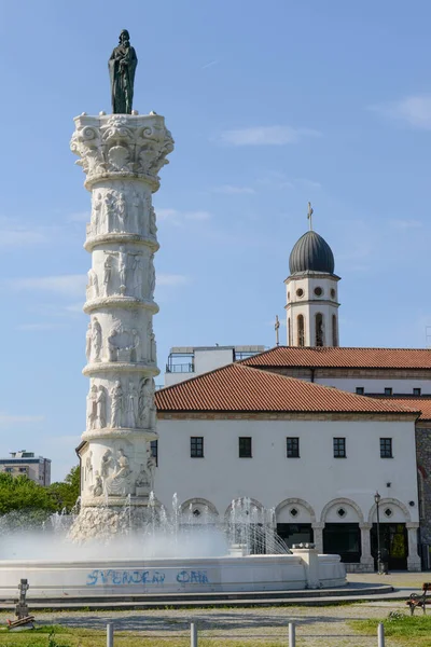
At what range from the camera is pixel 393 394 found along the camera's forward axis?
59.7 meters

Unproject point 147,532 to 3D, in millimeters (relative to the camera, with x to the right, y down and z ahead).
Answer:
(-1954, 5953, 28719)

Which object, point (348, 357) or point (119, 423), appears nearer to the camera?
point (119, 423)

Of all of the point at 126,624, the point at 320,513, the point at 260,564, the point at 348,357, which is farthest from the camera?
the point at 348,357

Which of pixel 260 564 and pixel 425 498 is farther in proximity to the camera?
pixel 425 498

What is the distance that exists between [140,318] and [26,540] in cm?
754

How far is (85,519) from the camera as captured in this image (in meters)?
29.1

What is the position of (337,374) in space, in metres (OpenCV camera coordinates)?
(7.19, 3.01, 59.12)

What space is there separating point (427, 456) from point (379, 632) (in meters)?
41.7

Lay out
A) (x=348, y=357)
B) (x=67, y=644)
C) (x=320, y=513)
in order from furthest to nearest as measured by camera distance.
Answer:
(x=348, y=357) > (x=320, y=513) > (x=67, y=644)

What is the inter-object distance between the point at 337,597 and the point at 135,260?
1165cm

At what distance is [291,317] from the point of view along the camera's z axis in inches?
2906

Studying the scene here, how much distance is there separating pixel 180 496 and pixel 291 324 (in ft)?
94.4

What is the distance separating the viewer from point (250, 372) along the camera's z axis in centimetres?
5384

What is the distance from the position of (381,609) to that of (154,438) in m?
9.61

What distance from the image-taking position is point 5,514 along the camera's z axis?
74.2 metres

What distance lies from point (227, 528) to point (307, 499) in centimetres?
464

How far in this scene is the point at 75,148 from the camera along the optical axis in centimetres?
3183

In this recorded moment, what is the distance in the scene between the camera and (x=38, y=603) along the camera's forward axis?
77.8 feet

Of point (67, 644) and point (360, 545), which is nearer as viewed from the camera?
point (67, 644)

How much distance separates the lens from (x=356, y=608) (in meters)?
23.5

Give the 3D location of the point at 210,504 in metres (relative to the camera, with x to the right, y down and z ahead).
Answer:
(-0.23, 8.52, 47.47)

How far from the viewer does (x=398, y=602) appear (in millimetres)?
25562
